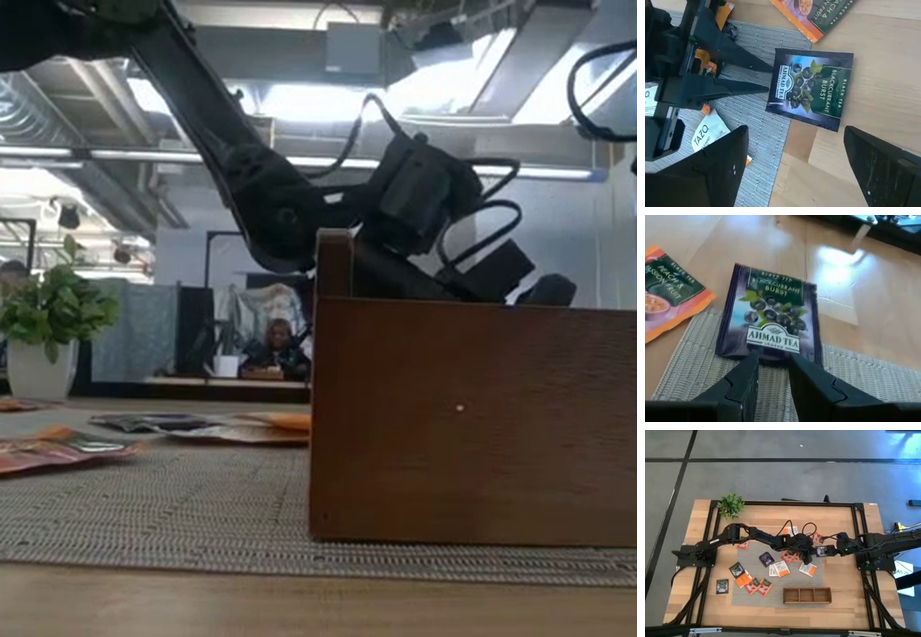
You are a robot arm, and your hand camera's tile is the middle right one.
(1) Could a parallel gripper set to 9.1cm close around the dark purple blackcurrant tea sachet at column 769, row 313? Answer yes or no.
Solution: Yes
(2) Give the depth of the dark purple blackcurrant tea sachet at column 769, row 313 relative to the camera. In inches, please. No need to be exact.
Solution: 5in
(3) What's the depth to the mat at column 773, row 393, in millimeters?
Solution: 103mm
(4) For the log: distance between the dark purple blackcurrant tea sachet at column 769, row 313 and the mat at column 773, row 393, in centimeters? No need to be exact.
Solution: 5cm
